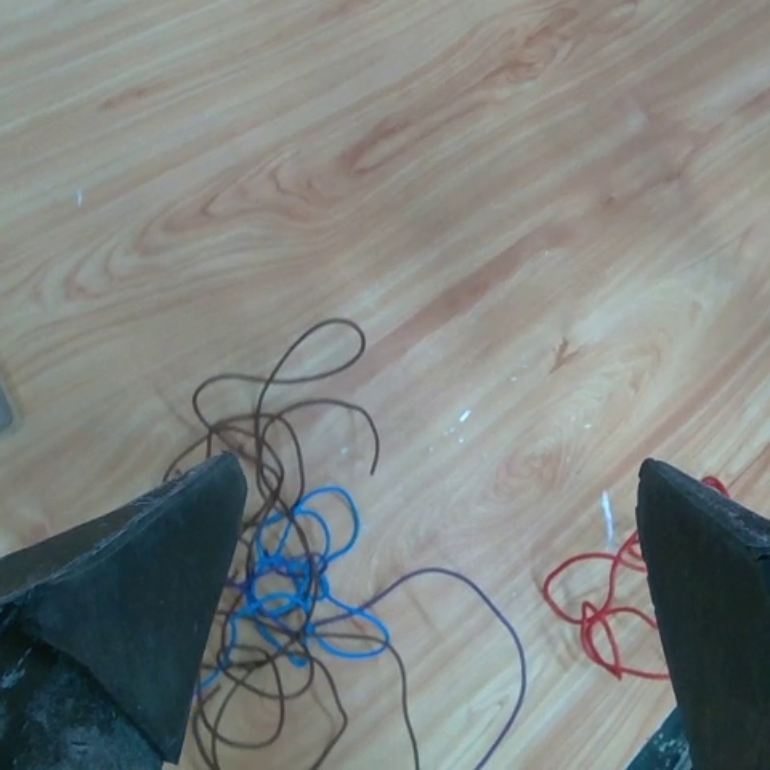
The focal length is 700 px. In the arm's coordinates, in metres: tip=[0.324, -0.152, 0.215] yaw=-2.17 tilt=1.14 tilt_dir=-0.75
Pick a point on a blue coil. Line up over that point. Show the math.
Blue coil: at (303, 586)
Where the gripper would land: (299, 512)
Error right in the image ≈ 0.004 m
Error up in the image ≈ -0.035 m
Image right, in the arm's axes = (cos(yaw), sin(yaw)) = (cos(-2.17), sin(-2.17)) = (-0.564, -0.826)
Image up, in the arm's axes = (-sin(yaw), cos(yaw)) = (0.826, -0.564)
Move = error right × image right + error up × image up = 0.004 × (-0.564, -0.826) + (-0.035) × (0.826, -0.564) = (-0.031, 0.016) m
Target = tip + move = (0.324, -0.152) + (-0.031, 0.016) = (0.293, -0.136) m
Distance to move = √((-0.031)² + 0.016²) = 0.035 m
Lined up already (within 0.02 m)? 0.035 ≥ 0.02, so no
